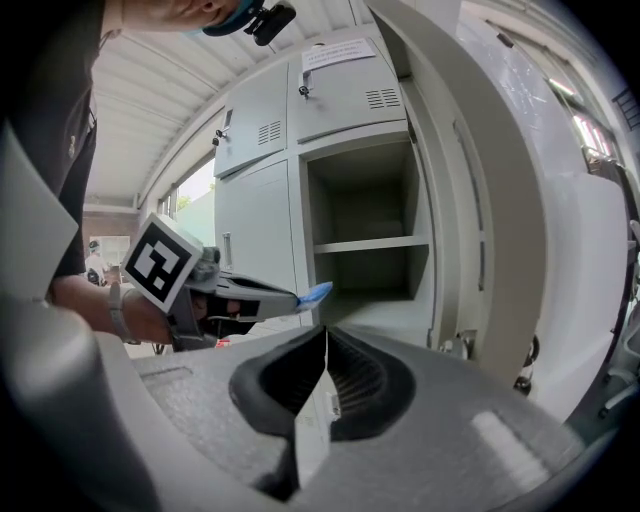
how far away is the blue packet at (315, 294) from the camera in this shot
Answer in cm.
21.0 cm
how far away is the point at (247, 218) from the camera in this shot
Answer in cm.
37.1 cm
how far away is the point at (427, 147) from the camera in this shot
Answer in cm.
18.0 cm
